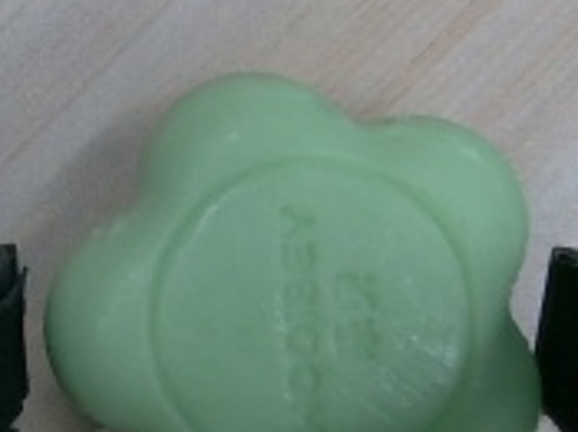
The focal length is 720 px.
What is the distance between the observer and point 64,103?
0.12 m

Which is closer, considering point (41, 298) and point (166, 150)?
point (166, 150)

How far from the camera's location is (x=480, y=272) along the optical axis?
89 mm

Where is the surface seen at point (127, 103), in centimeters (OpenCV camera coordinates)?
(-2.7, -1.9, 11.9)

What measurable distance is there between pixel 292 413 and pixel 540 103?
2.93 inches

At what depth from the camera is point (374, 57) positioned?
0.12 meters

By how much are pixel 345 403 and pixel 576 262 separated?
3.3cm

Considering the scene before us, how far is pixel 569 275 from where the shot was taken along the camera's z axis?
0.09m

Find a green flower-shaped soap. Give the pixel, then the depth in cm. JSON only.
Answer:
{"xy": [295, 328], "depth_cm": 8.4}

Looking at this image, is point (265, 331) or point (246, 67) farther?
point (246, 67)

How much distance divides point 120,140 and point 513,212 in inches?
2.48

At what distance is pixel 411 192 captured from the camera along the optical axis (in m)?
0.09

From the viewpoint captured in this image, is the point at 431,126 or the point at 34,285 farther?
the point at 34,285

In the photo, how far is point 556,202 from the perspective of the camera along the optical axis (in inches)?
4.97

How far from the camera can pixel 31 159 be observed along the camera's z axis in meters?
0.12

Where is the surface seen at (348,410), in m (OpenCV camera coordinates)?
(0.007, 0.023, 0.084)

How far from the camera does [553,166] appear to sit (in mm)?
127
